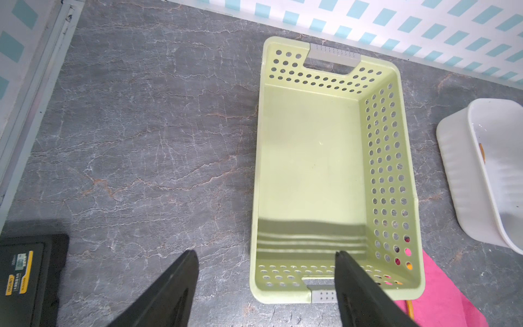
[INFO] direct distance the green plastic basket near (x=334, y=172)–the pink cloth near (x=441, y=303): 264 millimetres
